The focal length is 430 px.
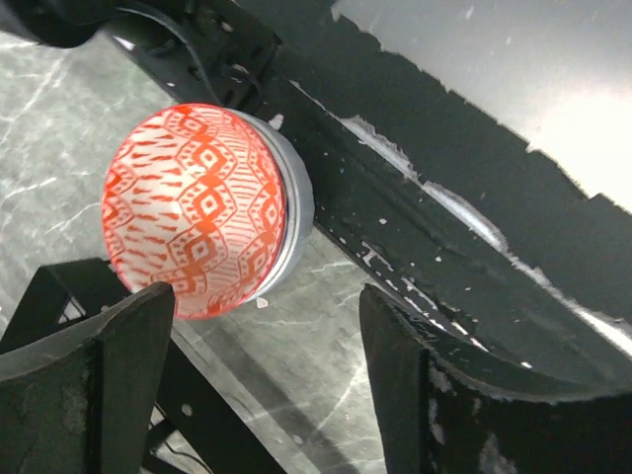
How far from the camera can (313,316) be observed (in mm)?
306

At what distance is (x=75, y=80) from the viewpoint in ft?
1.208

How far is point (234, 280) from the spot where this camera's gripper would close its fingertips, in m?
0.078

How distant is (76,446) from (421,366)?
0.217 ft

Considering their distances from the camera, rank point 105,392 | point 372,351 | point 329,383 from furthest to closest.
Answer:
point 329,383
point 372,351
point 105,392

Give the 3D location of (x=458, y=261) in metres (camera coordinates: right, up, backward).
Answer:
(0.086, -0.015, -0.266)

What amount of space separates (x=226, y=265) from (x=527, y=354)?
0.596 feet

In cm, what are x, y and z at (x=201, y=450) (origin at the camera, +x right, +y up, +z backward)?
(-7.4, -13.8, -26.8)

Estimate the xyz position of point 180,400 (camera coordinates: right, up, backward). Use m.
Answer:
(-0.094, -0.113, -0.288)

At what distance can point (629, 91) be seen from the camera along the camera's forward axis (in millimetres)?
226

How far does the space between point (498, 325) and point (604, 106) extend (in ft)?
0.428

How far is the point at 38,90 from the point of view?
387 mm

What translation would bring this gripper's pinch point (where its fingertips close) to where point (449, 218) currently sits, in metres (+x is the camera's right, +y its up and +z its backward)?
(0.098, 0.029, -0.116)

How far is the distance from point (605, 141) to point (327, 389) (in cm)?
22.6

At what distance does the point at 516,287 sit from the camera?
0.254m

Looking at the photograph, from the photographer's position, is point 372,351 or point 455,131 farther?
point 455,131

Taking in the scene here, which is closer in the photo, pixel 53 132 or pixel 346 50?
pixel 346 50

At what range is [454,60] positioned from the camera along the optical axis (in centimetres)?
25.3

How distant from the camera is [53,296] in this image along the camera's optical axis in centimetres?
32.5

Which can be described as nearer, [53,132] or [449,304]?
[449,304]

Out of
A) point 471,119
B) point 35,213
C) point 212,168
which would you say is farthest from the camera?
point 35,213

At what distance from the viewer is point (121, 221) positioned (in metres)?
0.236

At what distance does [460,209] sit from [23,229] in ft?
1.369

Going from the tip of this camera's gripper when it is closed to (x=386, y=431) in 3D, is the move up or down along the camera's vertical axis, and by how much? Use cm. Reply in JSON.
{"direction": "down", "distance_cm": 3.1}

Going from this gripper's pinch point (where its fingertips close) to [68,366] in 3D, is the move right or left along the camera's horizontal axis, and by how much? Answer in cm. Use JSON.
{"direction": "left", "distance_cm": 2.7}

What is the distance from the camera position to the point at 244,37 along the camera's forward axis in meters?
0.293
